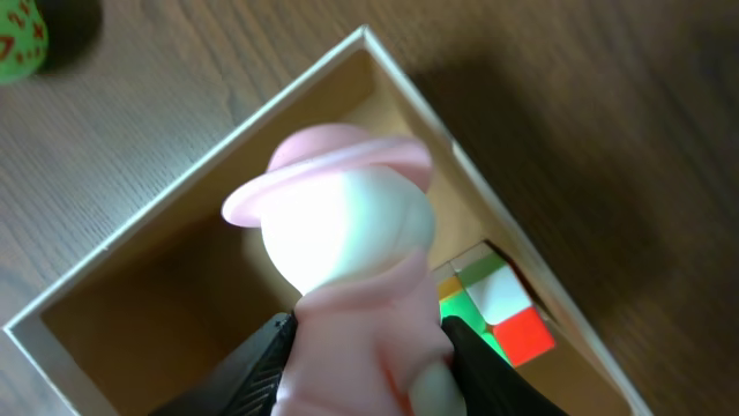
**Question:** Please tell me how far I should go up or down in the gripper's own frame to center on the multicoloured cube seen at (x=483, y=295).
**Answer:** 0.048m down.

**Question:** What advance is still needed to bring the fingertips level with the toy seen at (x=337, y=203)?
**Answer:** 0.022m.

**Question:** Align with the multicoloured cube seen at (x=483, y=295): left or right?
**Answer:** Right.

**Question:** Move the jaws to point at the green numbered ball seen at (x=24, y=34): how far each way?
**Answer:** 0.191m to the left, then 0.072m up.

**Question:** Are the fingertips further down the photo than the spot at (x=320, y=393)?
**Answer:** Nope.

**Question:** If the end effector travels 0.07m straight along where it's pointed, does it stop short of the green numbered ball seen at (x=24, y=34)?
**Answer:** Yep.

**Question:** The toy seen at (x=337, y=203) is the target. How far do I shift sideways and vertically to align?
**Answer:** 0.008m to the left, then 0.029m up.

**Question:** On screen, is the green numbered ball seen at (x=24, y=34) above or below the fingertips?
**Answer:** Above.

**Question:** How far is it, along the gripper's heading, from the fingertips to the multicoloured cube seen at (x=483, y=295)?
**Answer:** 0.082m.

